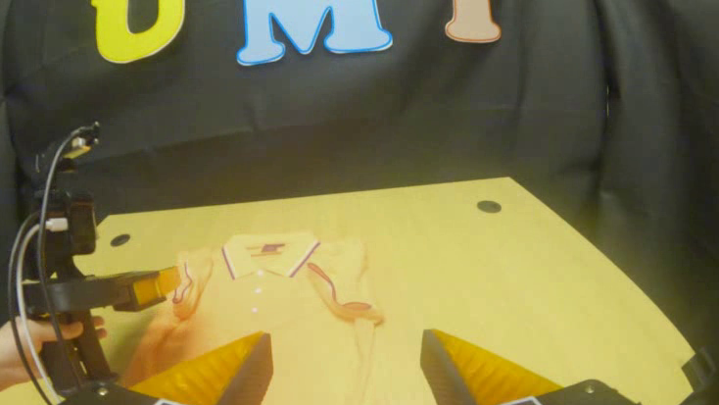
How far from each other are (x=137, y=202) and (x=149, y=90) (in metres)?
0.353

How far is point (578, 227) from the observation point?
2.460 feet

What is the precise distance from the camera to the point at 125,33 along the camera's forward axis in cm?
48.2

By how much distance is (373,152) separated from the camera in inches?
28.38

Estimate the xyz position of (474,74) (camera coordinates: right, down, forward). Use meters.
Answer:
(0.273, -0.340, 0.642)

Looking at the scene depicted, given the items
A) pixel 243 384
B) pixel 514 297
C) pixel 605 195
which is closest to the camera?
pixel 243 384

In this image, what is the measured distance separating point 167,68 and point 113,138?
0.268 meters

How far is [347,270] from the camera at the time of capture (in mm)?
463

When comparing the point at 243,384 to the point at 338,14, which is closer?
the point at 243,384

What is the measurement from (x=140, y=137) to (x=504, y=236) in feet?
2.871

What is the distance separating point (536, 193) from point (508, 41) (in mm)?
456

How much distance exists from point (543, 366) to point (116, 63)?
42.39 inches

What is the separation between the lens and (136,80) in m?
0.568

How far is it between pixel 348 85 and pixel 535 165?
0.524m

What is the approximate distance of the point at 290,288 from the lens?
44.9 cm

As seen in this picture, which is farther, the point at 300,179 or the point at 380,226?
the point at 300,179

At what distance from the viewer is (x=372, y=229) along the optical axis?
0.598 meters

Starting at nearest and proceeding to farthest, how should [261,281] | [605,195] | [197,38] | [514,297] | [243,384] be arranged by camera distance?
[243,384], [514,297], [261,281], [197,38], [605,195]

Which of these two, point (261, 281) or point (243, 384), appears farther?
point (261, 281)

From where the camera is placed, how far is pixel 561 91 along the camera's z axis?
2.067 feet

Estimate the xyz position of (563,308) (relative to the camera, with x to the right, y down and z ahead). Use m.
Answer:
(0.303, 0.175, 0.364)

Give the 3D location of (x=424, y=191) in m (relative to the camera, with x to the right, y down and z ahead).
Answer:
(0.156, -0.029, 0.734)

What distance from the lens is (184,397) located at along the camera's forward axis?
3.00 inches
